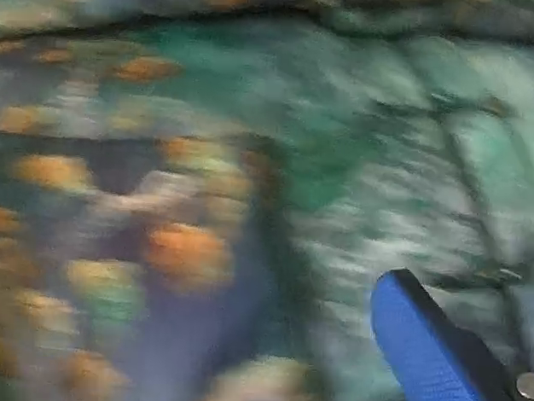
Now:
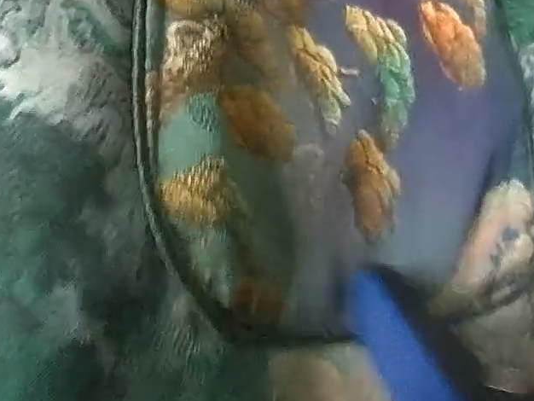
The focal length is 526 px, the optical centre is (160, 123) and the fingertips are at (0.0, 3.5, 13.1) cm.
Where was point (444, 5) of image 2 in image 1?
[179, 224]
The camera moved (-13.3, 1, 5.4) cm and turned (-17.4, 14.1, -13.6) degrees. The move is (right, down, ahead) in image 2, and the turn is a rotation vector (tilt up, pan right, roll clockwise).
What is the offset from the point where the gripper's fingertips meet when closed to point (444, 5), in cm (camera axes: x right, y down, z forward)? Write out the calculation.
Same point in image 1: (179, 224)
Lens distortion: too large to triangulate
Depth by eye ≈ 14.4 cm
Right of the camera ≈ 8.9 cm
Down from the camera ≈ -3.7 cm
From the fingertips = (right, down, depth) - fingertips = (8.9, -3.7, 14.4) - (0.0, 3.5, 13.1) = (8.9, -7.2, 1.3) cm
Would closing now pinch that exact spot? no
